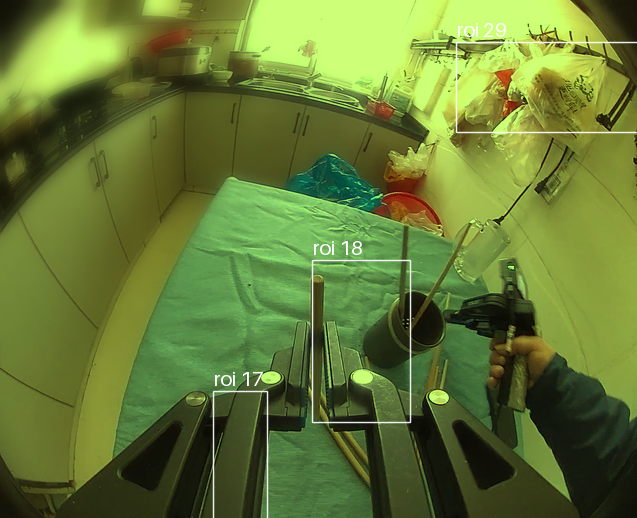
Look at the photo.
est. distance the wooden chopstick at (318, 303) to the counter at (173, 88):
1455 millimetres
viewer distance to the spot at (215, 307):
328 millimetres
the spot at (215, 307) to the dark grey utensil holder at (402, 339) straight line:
257 millimetres
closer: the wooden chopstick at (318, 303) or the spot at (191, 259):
The wooden chopstick at (318, 303)
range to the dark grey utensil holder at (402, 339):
277 millimetres
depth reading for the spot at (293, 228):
482 millimetres
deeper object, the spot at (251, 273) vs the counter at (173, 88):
The counter at (173, 88)
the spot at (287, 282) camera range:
394 millimetres
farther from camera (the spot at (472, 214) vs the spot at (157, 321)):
The spot at (472, 214)
